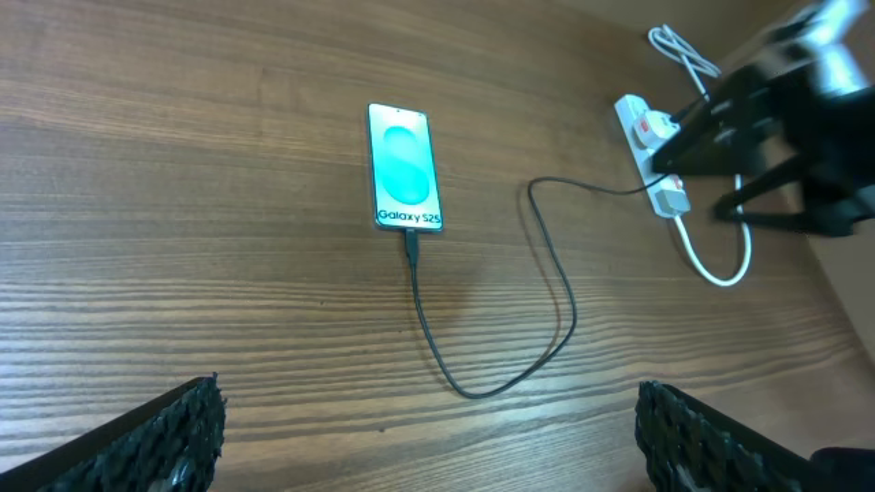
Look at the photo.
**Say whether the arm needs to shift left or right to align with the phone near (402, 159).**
left

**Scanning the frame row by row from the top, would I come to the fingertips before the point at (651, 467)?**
yes

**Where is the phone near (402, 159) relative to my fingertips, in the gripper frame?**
left 0.036 m / down 0.046 m / forward 0.375 m

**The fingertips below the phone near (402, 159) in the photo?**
yes

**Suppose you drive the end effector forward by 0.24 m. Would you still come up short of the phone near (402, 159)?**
yes

